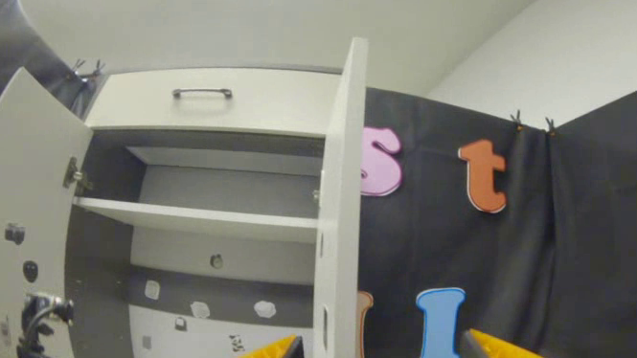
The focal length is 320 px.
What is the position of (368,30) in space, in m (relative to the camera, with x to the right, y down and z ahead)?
(0.281, -1.145, 1.841)

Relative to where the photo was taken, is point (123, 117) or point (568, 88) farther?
point (568, 88)

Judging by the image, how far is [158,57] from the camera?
2.091 m

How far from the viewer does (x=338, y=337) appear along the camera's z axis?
19.0cm

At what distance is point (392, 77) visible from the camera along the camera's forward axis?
2.307 m

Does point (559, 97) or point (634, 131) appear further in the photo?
point (559, 97)

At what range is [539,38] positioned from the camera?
3.704 ft

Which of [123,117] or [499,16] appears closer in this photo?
[123,117]

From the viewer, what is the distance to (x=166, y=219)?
53.9 cm

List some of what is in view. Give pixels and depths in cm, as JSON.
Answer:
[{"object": "handle", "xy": [201, 92], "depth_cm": 55.2}]

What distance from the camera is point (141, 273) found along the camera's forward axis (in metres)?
0.667

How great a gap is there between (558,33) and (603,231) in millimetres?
1111

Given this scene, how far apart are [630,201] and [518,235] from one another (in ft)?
1.245

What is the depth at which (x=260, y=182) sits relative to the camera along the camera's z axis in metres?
0.793

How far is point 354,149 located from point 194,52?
2.355m

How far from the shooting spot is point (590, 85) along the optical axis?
0.788 metres

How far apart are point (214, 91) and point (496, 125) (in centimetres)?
92.8

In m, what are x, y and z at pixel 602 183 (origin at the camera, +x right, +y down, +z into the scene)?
(0.819, -0.013, 0.622)
